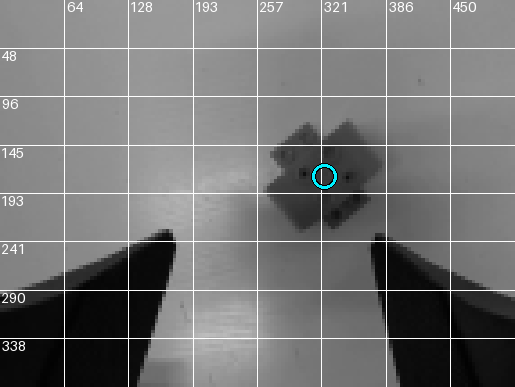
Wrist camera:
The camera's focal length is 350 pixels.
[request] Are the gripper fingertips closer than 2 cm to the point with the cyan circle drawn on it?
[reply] no
